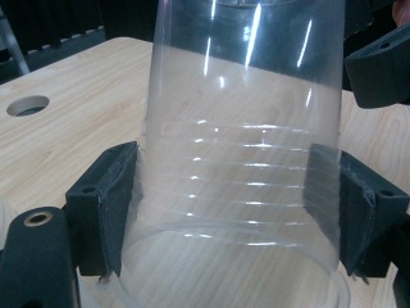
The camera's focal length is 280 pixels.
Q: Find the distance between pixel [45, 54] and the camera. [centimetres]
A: 203 centimetres
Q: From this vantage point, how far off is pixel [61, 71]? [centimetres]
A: 42 centimetres
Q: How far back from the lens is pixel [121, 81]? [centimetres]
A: 39 centimetres
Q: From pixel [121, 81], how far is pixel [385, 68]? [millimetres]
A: 356 millimetres
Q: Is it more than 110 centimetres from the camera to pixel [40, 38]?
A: Yes
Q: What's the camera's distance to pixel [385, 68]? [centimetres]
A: 9 centimetres
